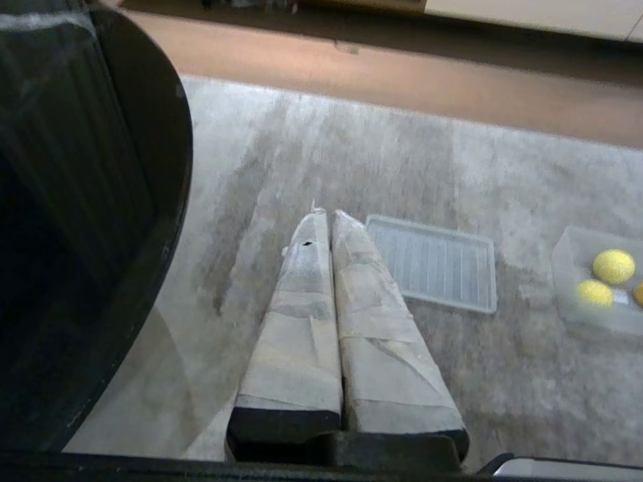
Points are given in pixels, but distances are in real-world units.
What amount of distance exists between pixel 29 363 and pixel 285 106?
1.01 meters

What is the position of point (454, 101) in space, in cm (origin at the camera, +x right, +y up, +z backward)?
(37.4, 39.6, -126.5)

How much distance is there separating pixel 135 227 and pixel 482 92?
1215 mm

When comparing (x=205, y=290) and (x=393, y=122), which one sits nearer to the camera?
(x=205, y=290)

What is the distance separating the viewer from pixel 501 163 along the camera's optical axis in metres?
1.11

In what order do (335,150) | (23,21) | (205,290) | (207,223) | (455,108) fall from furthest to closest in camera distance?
(455,108) → (335,150) → (207,223) → (205,290) → (23,21)

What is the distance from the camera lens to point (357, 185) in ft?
3.34

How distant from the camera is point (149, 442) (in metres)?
0.64

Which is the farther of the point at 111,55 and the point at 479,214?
the point at 479,214

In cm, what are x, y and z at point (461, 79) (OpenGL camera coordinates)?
(41.5, 48.3, -133.8)

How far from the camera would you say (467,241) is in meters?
0.94

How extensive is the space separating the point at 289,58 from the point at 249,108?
0.28 metres

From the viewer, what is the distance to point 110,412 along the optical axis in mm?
659

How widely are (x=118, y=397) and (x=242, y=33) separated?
3.914 feet

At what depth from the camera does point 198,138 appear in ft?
3.48

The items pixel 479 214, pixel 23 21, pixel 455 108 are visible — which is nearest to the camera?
pixel 23 21

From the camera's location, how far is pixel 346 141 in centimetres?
111.1

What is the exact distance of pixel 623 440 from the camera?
72.3cm

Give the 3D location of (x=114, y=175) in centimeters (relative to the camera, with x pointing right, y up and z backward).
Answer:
(-19.3, 6.1, -38.9)

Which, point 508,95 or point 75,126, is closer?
point 75,126

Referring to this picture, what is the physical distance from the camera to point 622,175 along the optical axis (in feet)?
3.67

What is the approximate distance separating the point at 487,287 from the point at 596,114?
759 millimetres

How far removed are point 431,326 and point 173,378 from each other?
0.47 m
